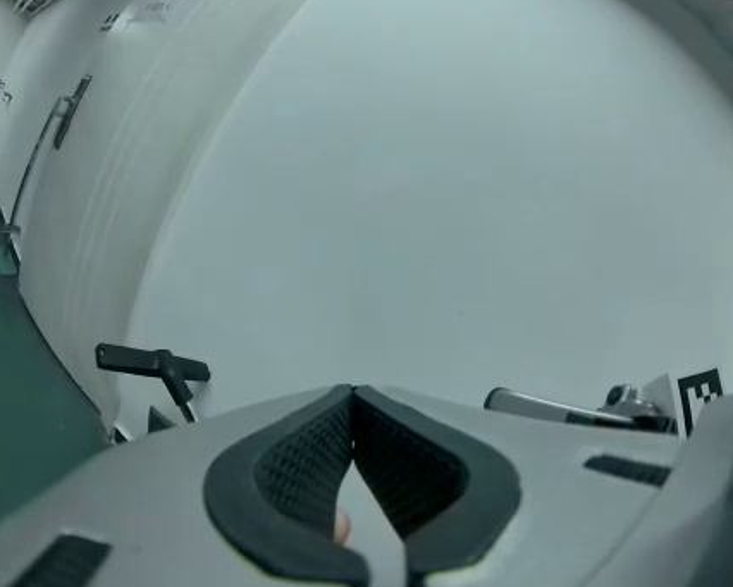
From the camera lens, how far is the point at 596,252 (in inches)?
18.04

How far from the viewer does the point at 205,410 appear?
23.45 inches

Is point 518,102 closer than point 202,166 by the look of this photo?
Yes

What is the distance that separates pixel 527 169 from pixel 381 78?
0.377 meters

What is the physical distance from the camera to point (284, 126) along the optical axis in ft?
1.631

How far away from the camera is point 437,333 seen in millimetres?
511

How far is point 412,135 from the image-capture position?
475 millimetres

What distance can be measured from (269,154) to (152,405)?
79.4cm

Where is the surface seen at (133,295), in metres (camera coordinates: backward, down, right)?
(-0.584, 0.023, -0.656)

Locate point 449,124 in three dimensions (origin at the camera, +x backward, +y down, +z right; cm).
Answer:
(-46.4, -34.8, 17.9)

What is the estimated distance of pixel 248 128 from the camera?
1.655 ft

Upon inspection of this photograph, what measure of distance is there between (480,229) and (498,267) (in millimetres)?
83

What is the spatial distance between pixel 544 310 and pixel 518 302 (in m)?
0.063

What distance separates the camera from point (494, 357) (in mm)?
504

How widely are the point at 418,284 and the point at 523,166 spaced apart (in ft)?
1.102

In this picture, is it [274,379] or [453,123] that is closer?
[453,123]

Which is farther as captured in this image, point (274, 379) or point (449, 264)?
point (274, 379)

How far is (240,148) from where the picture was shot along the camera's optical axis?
0.512m

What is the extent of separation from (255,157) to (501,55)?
2.083 feet

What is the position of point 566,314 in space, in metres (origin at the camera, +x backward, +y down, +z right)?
(-0.479, 0.053, 0.422)

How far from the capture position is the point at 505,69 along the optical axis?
43.0 centimetres
